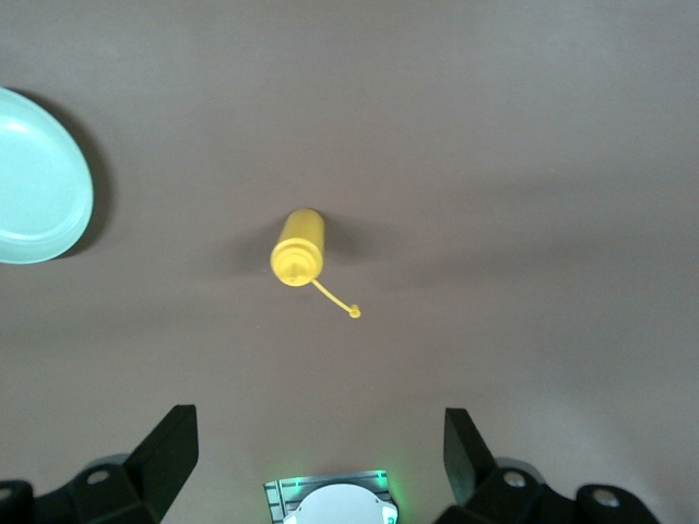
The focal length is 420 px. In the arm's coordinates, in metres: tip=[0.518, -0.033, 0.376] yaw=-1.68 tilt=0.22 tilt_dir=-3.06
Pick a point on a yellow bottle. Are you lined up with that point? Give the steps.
Yellow bottle: at (297, 253)
Where the gripper would land: (327, 213)
Offset right in the image: about -0.026 m
Offset up in the image: about -0.005 m
Image right, in the arm's axes = (cos(yaw), sin(yaw)) = (cos(-1.68), sin(-1.68)) = (-0.109, -0.994)
Image up, in the arm's axes = (-sin(yaw), cos(yaw)) = (0.994, -0.109)
Move = offset right * image right + offset up * image up = -0.026 * (-0.109, -0.994) + (-0.005) * (0.994, -0.109) = (-0.002, 0.026) m
Goal = tip + move = (0.518, -0.033) + (-0.002, 0.026) = (0.516, -0.007) m
Distance to move = sqrt((-0.002)^2 + 0.026^2) = 0.026 m
Lined up (within 0.02 m)? 0.026 >= 0.02, so no
